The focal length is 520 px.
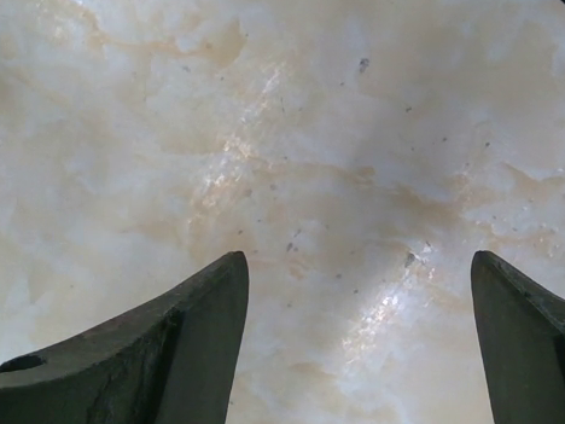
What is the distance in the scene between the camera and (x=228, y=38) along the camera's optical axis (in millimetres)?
216

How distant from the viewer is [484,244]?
215 millimetres

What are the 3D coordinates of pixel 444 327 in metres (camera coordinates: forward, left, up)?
(0.227, -0.073, -0.052)

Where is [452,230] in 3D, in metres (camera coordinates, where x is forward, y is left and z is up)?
(0.216, -0.073, -0.008)

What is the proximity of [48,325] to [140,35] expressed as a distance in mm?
138

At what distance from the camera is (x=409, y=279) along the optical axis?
22.4cm

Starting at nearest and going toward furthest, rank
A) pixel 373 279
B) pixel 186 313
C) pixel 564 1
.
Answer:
pixel 186 313
pixel 564 1
pixel 373 279

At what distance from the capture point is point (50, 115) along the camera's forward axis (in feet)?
0.78

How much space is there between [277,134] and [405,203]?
0.201 feet

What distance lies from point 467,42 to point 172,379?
16.9 centimetres

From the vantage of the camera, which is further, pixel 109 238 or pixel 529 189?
pixel 109 238

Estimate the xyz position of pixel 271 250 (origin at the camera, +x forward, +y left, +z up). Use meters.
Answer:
(0.233, 0.004, -0.017)

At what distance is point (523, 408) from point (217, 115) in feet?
0.55

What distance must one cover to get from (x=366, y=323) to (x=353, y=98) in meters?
0.10

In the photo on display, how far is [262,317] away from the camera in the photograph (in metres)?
0.24

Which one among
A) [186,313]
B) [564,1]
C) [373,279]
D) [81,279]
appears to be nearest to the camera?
[186,313]

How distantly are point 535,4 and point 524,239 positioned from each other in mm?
97

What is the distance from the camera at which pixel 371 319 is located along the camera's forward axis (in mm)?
232

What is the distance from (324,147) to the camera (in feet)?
0.72

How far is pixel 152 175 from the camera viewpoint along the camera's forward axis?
23.5cm

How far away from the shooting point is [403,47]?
204 mm

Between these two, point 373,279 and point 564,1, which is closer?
point 564,1
